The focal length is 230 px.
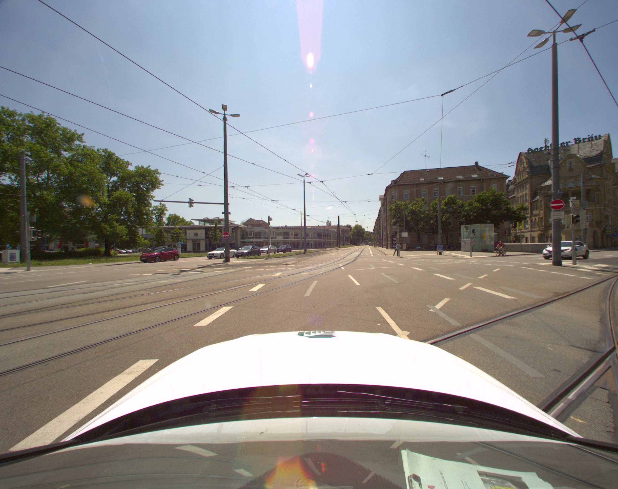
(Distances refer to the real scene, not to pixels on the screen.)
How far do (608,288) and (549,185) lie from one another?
214 ft

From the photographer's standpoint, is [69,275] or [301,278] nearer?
[301,278]

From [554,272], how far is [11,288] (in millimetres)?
23389

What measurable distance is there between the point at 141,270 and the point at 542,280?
68.4 ft

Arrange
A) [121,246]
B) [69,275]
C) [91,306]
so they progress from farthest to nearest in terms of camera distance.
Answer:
[121,246] > [69,275] > [91,306]

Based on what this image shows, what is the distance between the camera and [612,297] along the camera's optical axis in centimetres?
626

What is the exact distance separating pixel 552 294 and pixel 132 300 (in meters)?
12.1

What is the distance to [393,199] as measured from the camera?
5717cm

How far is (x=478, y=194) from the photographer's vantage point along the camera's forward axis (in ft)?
170

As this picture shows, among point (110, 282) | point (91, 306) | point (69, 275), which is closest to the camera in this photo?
point (91, 306)

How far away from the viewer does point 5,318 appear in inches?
197

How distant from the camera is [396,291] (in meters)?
7.14

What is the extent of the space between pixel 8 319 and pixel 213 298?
13.3 ft

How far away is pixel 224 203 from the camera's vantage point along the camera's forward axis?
21.2 m

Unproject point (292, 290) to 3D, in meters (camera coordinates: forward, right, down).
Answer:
(7.68, -0.69, 1.54)

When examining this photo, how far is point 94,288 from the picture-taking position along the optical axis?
8.79 meters

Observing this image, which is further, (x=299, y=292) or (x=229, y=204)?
(x=229, y=204)

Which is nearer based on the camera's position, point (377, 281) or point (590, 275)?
point (377, 281)

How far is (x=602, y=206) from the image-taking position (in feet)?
159

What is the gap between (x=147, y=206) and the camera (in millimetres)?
43830

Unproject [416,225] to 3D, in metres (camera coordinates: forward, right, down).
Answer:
(47.01, 20.92, -3.45)

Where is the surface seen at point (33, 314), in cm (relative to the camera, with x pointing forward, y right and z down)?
(529, -639, 162)

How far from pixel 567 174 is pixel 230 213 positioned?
236 feet
